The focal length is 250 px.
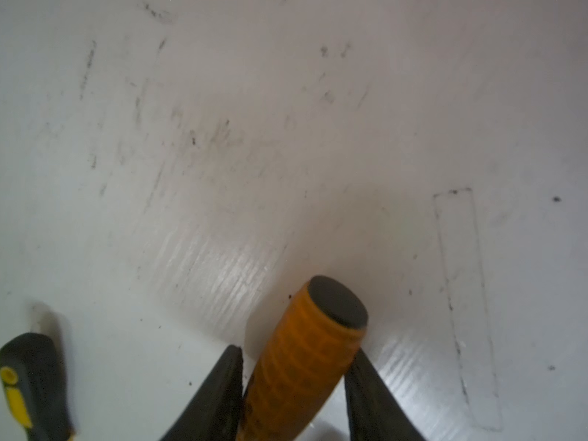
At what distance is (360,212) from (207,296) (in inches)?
2.67

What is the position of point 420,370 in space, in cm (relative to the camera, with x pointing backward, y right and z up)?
(-9.4, 4.8, -5.4)

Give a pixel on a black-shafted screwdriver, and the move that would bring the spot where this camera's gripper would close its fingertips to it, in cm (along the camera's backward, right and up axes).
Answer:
[333, 305], offset (1.9, 1.2, 2.6)

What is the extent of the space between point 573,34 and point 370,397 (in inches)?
4.37

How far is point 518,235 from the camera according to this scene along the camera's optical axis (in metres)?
0.08

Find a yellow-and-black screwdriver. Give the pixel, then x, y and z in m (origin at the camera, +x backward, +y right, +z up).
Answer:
(18, 381), at (-0.102, -0.114, -0.062)

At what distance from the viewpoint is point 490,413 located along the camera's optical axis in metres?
0.09

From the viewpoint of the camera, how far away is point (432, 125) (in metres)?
0.08

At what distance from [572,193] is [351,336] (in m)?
0.08

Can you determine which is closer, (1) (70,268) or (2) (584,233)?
(2) (584,233)

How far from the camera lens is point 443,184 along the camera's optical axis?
0.264 feet

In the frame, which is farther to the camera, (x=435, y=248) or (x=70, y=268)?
(x=70, y=268)

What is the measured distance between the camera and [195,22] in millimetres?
83

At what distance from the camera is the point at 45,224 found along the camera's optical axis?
4.08 inches

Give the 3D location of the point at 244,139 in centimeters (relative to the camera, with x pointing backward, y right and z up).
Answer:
(-8.7, -1.8, 2.7)

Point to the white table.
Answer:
(287, 153)

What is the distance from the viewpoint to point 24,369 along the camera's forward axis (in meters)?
0.10

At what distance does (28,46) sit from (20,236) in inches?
2.82

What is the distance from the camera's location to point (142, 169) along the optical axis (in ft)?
0.31
